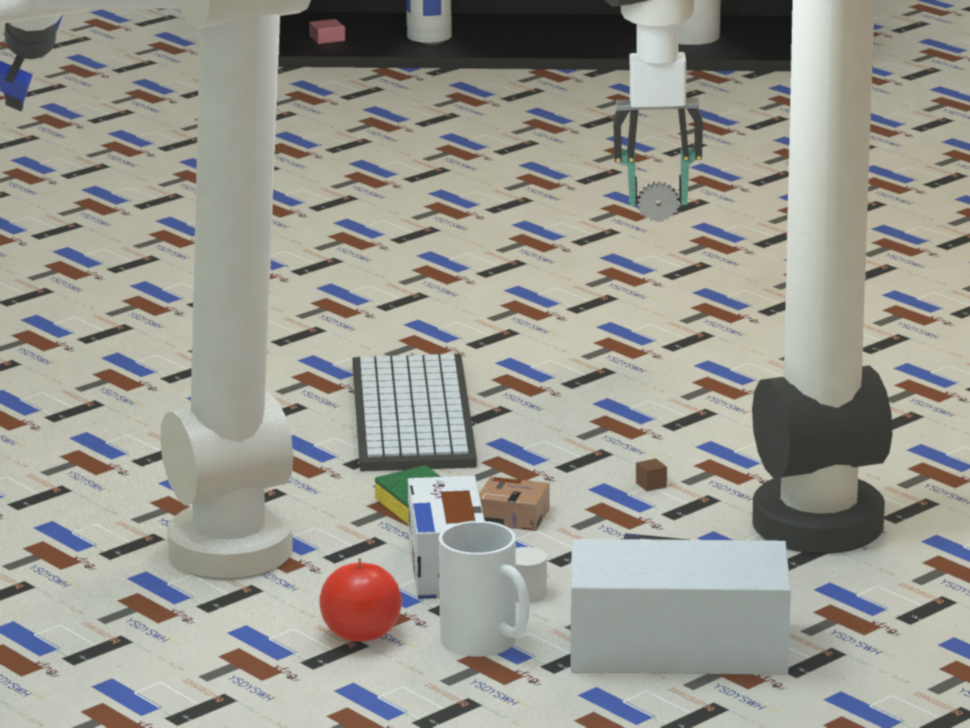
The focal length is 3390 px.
- I'd like the distance from the camera to the box seen at column 680, row 607. Tell me briefly.
- 3.3 meters from the camera.
- Verify: the keyboard seen at column 412, row 412 has smaller depth from the camera than the mug seen at column 480, row 589.
- No.
- How far are the box seen at column 680, row 607 and the mug seen at column 480, row 589 from each other? Tell me briefly.
- About 0.2 meters.
- Depth of pixel column 829, row 190 from the viewer? Tell me briefly.
- It's about 3.4 meters away.
- From the viewpoint of this shot, is pixel column 802, row 74 under 4.7 meters away?
- Yes.
- Which one is more in the foreground, pixel column 518, row 627 or pixel column 384, row 235? Tell me briefly.
- Pixel column 518, row 627 sits closer.
- Pixel column 702, row 664 closer than 4.2 meters to the lens?
- Yes.
